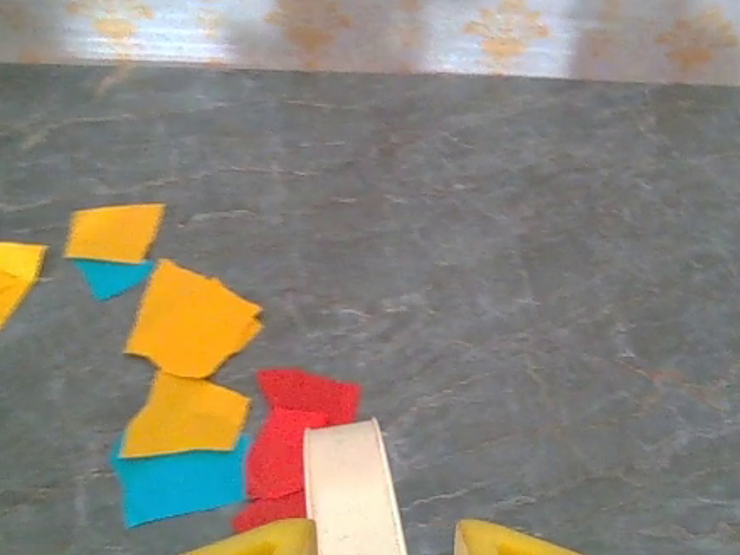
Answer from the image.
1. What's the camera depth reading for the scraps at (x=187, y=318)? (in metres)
0.365 meters
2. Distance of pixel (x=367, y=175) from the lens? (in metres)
0.438 meters
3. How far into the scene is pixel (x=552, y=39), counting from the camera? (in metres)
0.485 meters
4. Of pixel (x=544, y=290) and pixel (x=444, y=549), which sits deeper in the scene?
pixel (x=544, y=290)
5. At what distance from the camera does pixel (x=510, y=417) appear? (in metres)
0.333 meters
